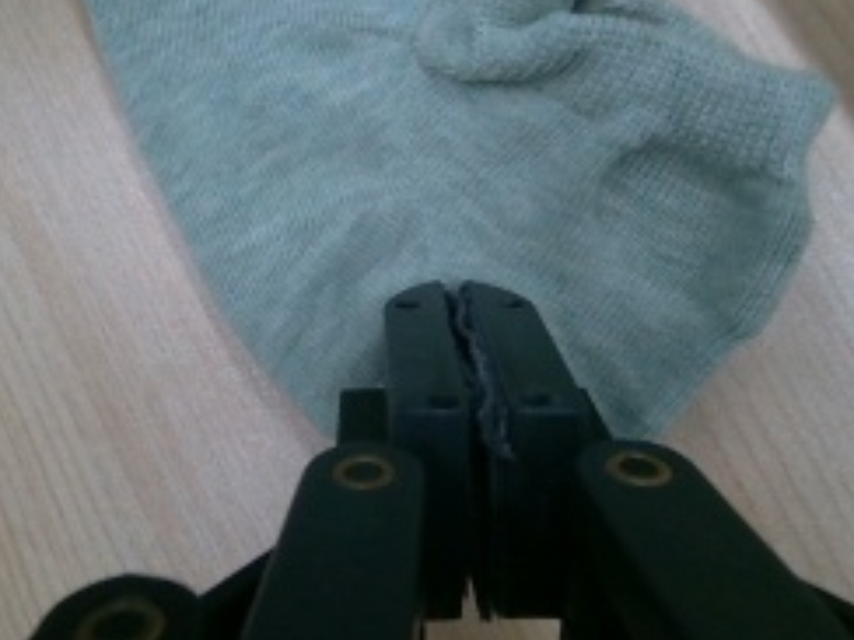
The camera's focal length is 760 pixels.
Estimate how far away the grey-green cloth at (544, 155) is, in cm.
10.4
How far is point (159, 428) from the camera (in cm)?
11.8
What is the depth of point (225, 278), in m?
0.113
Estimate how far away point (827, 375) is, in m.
0.107
